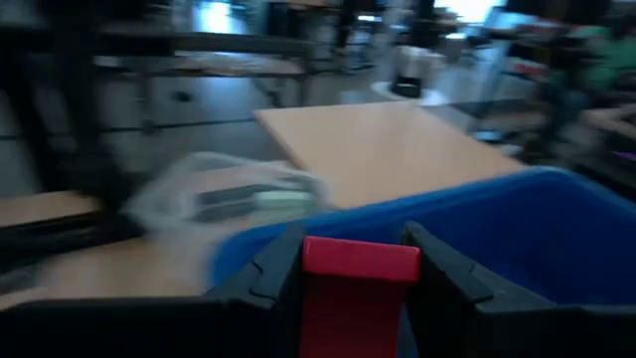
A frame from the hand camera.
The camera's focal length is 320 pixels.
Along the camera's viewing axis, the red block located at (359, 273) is 8 centimeters out.
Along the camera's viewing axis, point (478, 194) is 44 centimeters out.
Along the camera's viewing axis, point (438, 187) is 86 centimeters out.
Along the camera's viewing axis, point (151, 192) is 56 centimeters out.
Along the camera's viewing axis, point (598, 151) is 176 centimeters out.
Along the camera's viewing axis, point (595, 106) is 194 centimeters out.
